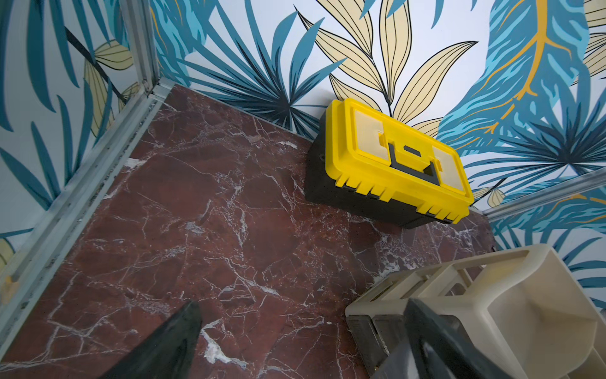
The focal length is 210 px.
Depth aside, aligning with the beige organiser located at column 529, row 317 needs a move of 30 cm to the right and 18 cm down.
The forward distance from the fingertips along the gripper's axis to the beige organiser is 12 cm.
